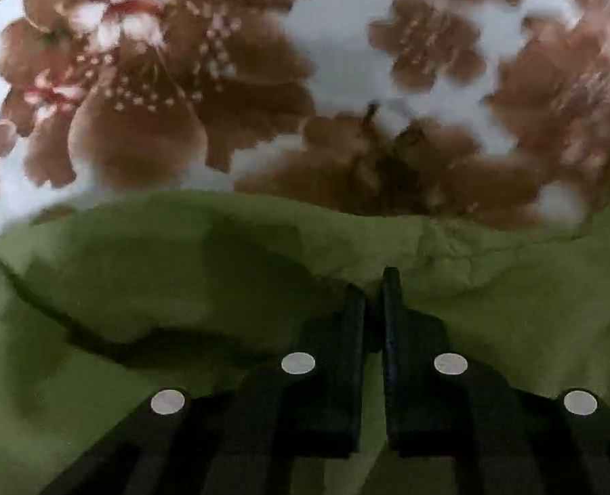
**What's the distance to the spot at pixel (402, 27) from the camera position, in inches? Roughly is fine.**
Approximately 10 in.

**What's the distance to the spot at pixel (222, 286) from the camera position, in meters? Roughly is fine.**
It's about 0.16 m away.

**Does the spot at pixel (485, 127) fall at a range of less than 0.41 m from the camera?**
yes

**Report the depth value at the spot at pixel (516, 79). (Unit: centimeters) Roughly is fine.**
About 26 cm from the camera.

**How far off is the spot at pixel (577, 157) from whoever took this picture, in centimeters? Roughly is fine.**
I'd estimate 26 cm.

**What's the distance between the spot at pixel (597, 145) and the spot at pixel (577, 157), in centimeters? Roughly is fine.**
Roughly 3 cm in a straight line.

